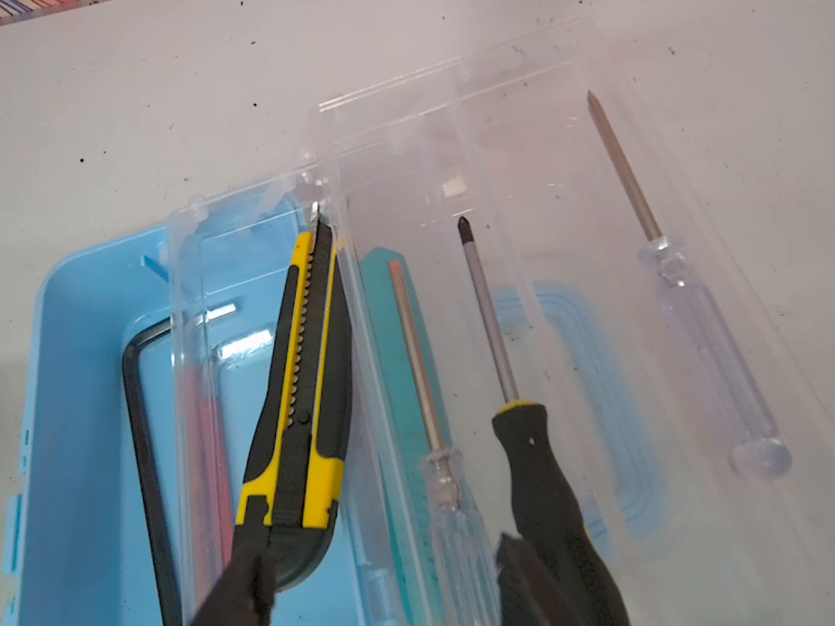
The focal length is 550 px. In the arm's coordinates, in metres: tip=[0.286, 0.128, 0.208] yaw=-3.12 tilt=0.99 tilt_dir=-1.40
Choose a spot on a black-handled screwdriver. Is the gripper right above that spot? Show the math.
Black-handled screwdriver: at (548, 517)
Where the gripper would land: (428, 576)
Offset right in the image ≈ 0.036 m
Offset up in the image ≈ 0.013 m
Image right, in the arm's axes = (cos(yaw), sin(yaw)) = (cos(-3.12), sin(-3.12)) = (-1.000, -0.022)
Image up, in the arm's axes = (-sin(yaw), cos(yaw)) = (0.022, -1.000)
Move = offset right * image right + offset up * image up = 0.036 * (-1.000, -0.022) + 0.013 * (0.022, -1.000) = (-0.036, -0.014) m
New position = tip + move = (0.286, 0.128) + (-0.036, -0.014) = (0.250, 0.114) m
Length of the move = sqrt((-0.036)^2 + (-0.014)^2) = 0.039 m
Lined up (within 0.02 m)? 0.039 >= 0.02, so no
